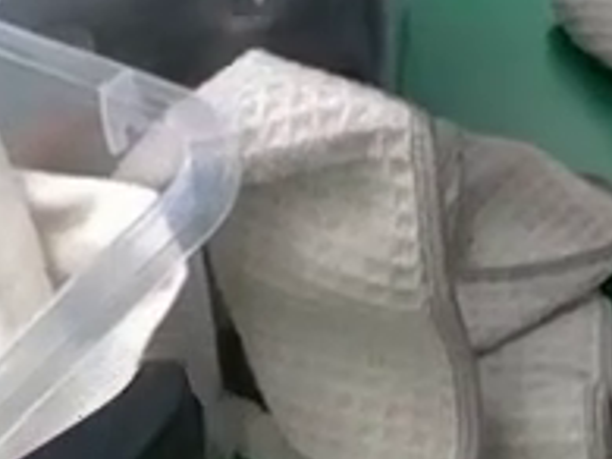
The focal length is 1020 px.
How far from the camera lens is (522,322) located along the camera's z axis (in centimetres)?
35.3

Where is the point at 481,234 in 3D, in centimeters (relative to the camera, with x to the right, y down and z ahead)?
(6.5, 0.2, 37.3)

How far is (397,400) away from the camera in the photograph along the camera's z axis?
27.8 cm

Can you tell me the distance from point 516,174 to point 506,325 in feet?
0.200

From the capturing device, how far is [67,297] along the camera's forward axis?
208 millimetres

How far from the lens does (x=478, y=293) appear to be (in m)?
0.358

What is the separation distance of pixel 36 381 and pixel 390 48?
0.696 feet

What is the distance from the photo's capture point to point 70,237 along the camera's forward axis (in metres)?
0.267

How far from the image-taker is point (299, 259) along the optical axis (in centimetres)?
26.6

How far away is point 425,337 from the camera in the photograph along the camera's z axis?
0.853 ft

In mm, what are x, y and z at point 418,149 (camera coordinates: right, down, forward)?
(27, -19, 239)

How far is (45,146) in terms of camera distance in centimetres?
28.5

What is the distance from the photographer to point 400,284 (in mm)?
251

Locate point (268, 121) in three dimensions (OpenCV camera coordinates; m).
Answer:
(-0.009, -0.027, 0.252)
